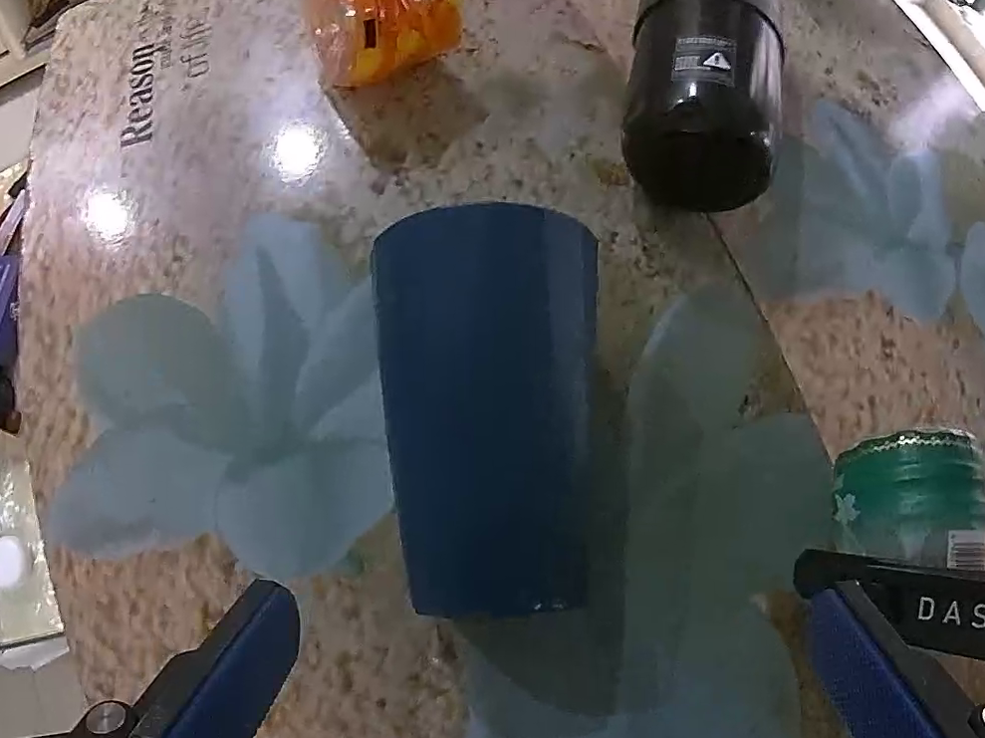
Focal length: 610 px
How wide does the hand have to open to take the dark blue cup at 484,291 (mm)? 58 millimeters.
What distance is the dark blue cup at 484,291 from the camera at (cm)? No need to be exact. 16 centimeters.
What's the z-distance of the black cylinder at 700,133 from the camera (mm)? 209 millimeters.
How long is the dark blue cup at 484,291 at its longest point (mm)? 111 millimeters.
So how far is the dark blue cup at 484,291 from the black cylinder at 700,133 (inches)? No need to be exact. 4 inches.
